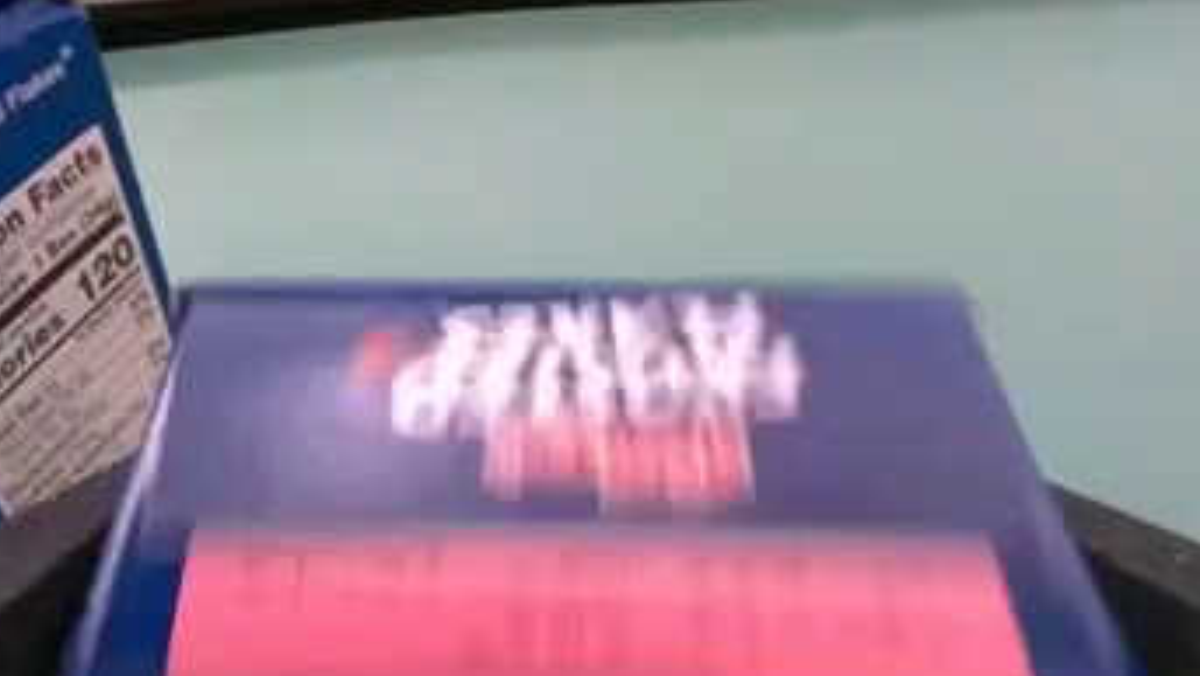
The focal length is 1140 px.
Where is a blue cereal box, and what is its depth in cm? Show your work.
Location: (600, 625)
Edges: (96, 602), (1096, 602)
Size in the image = 1096 - 96 = 1000 px
Actual size ≈ 6.2 cm
Distance from the camera = focal length × actual size / size in the image = 1140 × 6.2 / 1000 = 7.1 cm
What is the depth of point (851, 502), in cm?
7.5
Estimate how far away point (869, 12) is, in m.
0.335
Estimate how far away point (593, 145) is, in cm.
29.5
